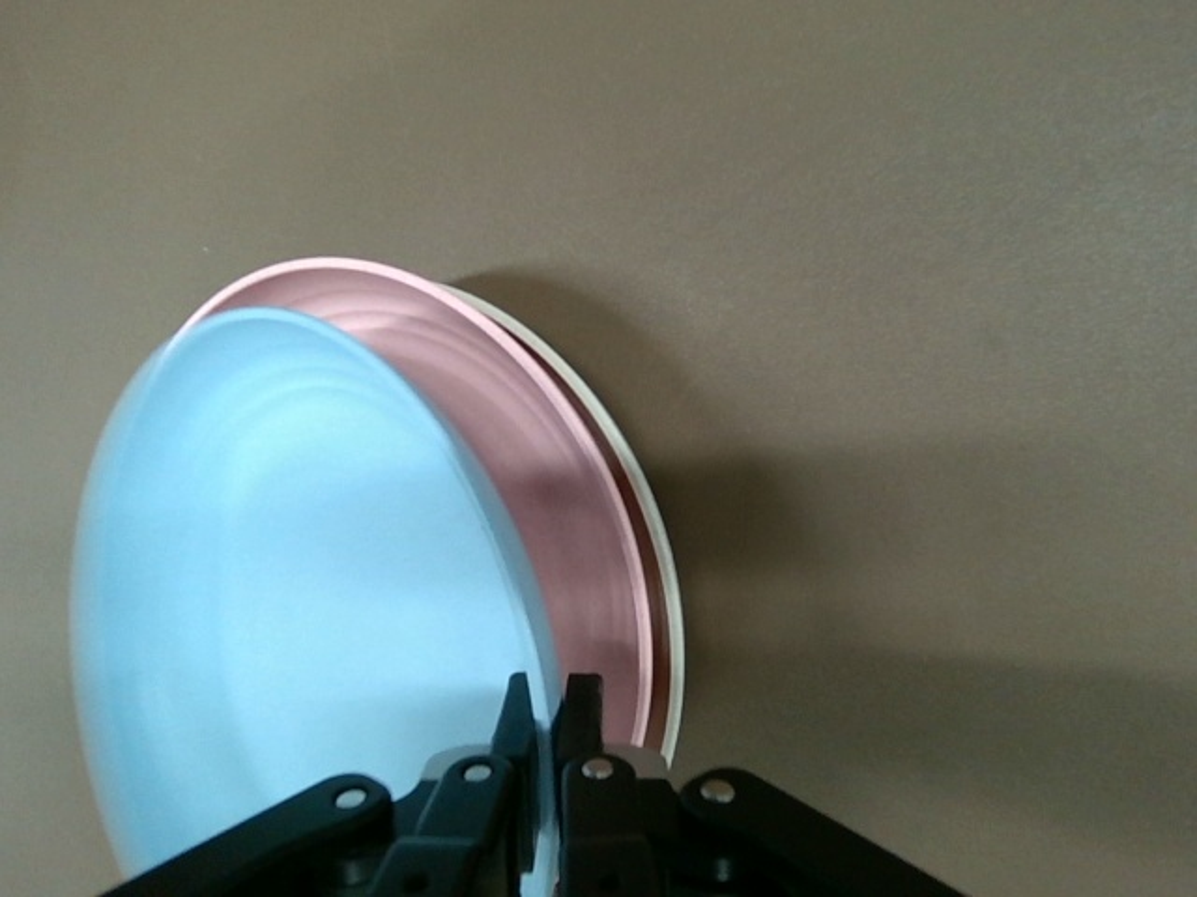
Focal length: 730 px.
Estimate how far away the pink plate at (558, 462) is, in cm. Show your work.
True span ≈ 14.1 cm
Edge pixels: (288, 262), (680, 643)
Span in the image = √((680 − 288)² + (643 − 262)²) = 547 px
Depth = focal length × true span ÷ span in the image = 730 × 14.1 ÷ 547 = 18.8 cm
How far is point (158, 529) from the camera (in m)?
0.204
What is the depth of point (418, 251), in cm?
22.2
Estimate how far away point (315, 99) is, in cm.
23.9
